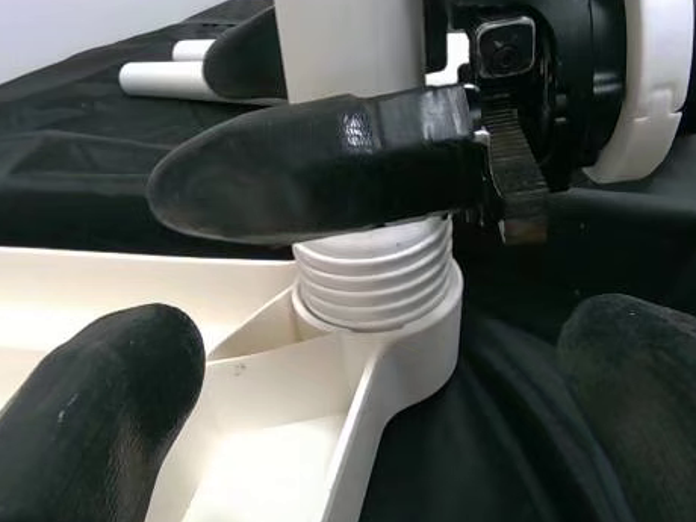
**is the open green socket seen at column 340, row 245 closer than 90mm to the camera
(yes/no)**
Not in view

